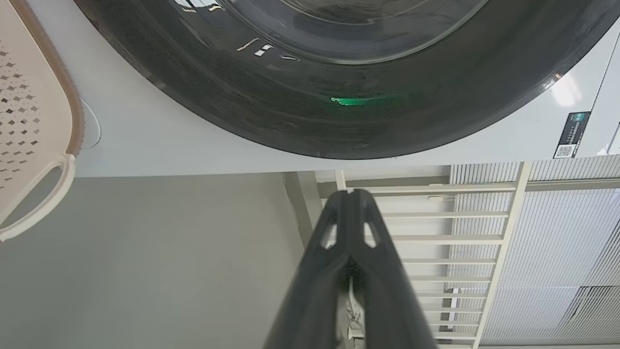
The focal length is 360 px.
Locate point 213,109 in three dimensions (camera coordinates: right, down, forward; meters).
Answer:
(-0.101, -0.069, 0.386)

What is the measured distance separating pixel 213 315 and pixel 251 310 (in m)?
0.257

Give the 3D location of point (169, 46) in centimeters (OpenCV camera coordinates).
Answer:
(-13.3, -12.2, 34.7)

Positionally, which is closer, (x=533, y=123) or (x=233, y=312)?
(x=533, y=123)

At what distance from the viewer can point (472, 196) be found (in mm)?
1744

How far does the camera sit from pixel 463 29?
0.311 meters

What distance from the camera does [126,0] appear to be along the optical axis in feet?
1.059

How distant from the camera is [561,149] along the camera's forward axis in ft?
1.326

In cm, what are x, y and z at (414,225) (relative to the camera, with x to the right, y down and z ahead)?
(56.8, 27.9, 192.1)

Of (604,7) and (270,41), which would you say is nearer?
(604,7)

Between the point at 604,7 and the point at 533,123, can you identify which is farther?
the point at 533,123

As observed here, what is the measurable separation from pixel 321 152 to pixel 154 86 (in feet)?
0.686

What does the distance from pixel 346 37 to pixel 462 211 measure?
1669 mm

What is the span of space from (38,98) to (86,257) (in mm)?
302

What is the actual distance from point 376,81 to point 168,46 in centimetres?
20.4

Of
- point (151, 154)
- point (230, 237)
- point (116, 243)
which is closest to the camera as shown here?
point (151, 154)

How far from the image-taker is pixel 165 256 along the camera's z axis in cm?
82.7

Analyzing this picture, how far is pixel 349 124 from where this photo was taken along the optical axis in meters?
0.376

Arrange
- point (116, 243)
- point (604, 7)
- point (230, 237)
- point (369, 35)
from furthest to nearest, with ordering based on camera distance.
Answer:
point (230, 237) > point (116, 243) > point (369, 35) > point (604, 7)

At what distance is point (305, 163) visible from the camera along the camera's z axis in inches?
18.60

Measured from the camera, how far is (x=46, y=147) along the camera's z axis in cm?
42.5

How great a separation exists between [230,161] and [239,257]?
76.0cm

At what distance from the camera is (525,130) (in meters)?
0.393
